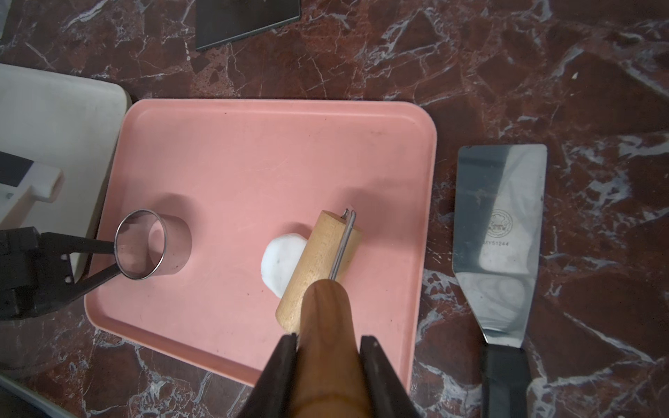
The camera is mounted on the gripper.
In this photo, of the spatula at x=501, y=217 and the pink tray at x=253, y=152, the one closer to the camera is the spatula.
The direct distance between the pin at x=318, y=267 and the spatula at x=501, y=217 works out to 156 mm.
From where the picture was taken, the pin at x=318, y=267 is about 181 mm away.
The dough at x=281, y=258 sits 229 mm from the camera.
